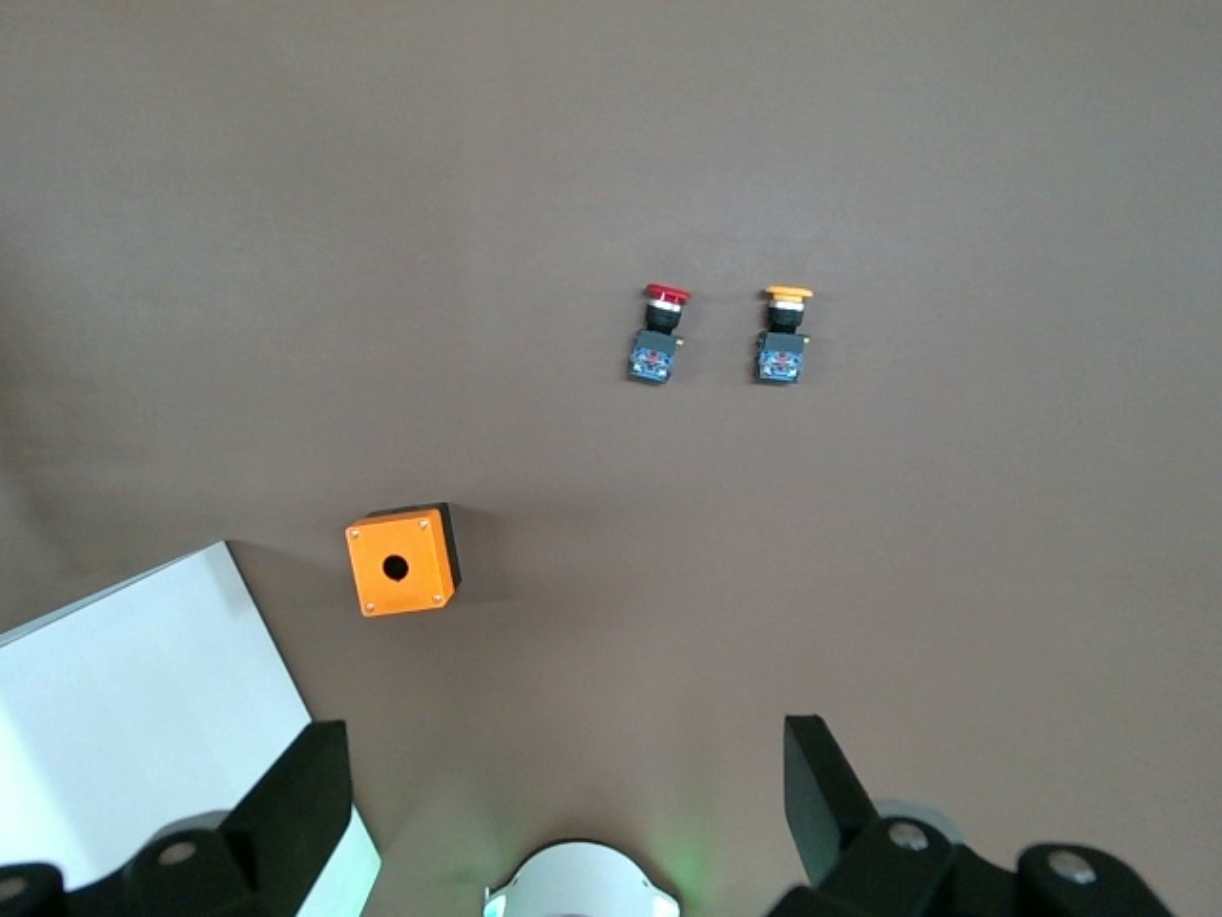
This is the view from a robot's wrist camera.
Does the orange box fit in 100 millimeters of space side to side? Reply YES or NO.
YES.
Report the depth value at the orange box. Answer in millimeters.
Around 605 millimeters.
